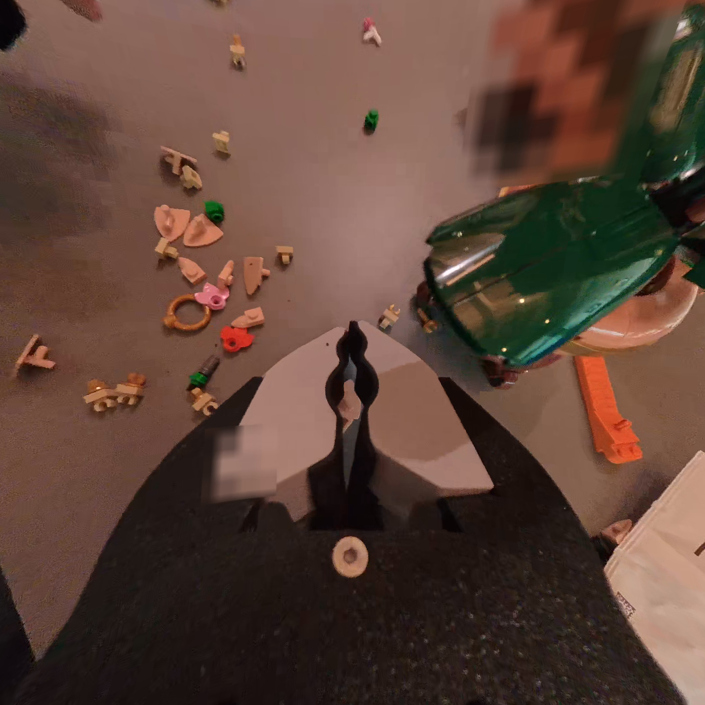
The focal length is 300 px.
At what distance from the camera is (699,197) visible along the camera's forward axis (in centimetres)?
8.1

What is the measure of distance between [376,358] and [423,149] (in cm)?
16.7

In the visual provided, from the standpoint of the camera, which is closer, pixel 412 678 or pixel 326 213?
pixel 412 678

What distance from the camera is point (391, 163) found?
186 mm

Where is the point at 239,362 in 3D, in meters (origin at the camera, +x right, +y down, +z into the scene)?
(-0.055, 0.005, 0.144)

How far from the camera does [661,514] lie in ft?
0.489

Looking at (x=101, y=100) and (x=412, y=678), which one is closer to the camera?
(x=412, y=678)

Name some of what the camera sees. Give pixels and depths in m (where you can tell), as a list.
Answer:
- gold ring (187, 310)
- orange brick separator (606, 412): 0.166 m
- green leaf (214, 212): 0.152 m

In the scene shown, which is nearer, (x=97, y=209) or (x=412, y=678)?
(x=412, y=678)

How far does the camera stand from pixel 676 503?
150 mm

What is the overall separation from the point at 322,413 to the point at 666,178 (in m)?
0.126

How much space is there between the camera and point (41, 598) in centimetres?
11.2

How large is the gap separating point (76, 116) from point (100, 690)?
0.235 metres

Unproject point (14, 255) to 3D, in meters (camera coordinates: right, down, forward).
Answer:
(-0.156, -0.045, 0.137)

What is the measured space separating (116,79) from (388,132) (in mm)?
157

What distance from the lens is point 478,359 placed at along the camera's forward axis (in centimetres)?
16.7

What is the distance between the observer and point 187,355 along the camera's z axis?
140 millimetres

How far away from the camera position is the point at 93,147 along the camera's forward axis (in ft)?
0.507
